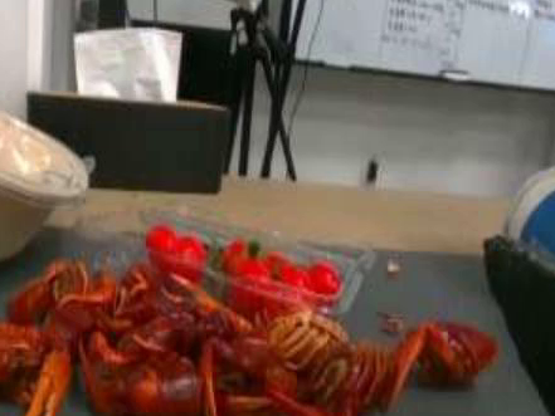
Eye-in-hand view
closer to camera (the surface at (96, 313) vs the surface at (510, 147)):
The surface at (96, 313).
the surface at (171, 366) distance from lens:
31 cm.
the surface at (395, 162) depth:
315 cm.
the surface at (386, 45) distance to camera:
274 cm.
